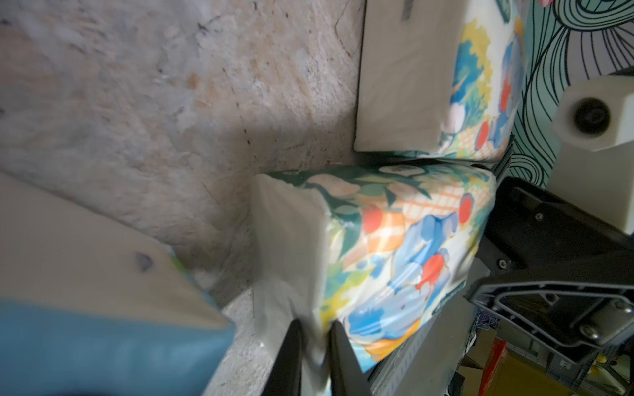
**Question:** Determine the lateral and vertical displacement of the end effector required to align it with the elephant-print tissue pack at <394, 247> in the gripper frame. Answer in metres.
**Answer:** right 0.033; up 0.032

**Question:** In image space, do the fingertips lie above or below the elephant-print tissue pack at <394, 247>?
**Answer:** below

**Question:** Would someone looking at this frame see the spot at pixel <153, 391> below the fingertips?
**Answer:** yes

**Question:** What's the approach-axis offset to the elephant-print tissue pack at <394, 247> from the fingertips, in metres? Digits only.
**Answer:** 0.010

